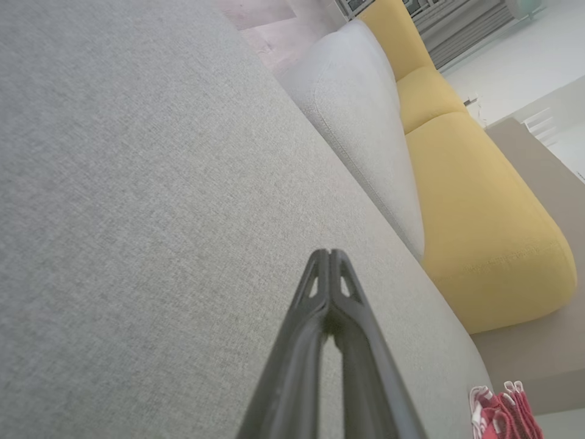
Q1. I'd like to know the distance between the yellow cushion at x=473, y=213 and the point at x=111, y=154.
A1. 956 mm

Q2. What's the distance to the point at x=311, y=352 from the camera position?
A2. 66 mm

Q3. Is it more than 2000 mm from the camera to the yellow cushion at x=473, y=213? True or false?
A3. false

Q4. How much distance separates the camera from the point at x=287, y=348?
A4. 66 mm

